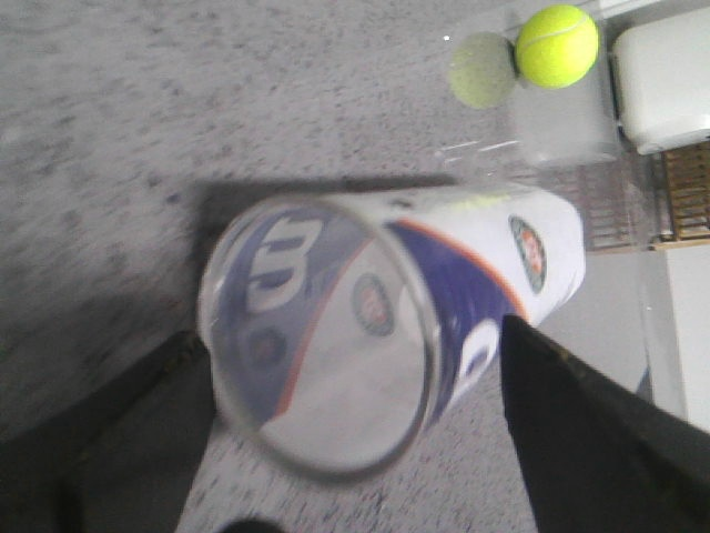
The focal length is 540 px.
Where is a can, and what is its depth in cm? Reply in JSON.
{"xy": [331, 304], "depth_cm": 18.5}
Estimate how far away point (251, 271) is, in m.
0.17
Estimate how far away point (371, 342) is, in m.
0.19
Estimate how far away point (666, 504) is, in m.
0.07
